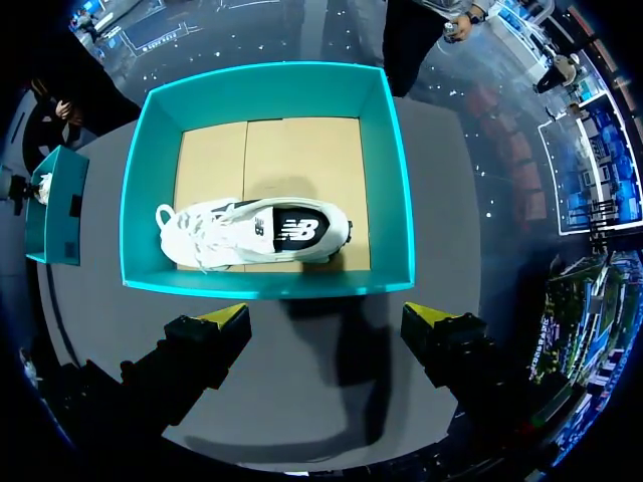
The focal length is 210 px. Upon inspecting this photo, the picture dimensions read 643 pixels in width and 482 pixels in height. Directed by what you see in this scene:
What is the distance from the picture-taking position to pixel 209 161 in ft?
1.093

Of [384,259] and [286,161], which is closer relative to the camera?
[384,259]

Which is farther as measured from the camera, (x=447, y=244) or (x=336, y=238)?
(x=447, y=244)

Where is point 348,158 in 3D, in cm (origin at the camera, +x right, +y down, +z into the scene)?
(3.9, -13.0, 36.2)

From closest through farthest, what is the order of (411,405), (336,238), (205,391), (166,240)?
1. (336,238)
2. (166,240)
3. (205,391)
4. (411,405)

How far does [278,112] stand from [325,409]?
0.582 meters

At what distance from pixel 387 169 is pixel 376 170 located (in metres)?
0.043

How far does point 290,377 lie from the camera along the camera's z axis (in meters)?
0.324

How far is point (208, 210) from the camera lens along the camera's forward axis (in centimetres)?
26.3

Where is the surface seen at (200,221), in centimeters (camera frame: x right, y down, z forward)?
(-17.0, -1.3, 25.3)

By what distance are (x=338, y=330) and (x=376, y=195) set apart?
9.29 inches

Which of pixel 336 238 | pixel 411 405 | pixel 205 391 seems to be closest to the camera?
pixel 336 238

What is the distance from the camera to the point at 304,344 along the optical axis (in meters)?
0.334

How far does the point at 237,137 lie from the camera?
0.341 m

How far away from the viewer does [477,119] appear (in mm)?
432

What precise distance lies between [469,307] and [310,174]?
0.442 metres

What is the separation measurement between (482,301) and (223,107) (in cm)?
67.6

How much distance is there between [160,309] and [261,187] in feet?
1.043

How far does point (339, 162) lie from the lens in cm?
35.9

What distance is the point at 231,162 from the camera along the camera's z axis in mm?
338

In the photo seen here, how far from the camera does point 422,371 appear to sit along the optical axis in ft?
1.162

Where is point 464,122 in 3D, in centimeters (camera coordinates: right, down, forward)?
(36.6, -28.9, 42.2)

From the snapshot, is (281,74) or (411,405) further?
(411,405)
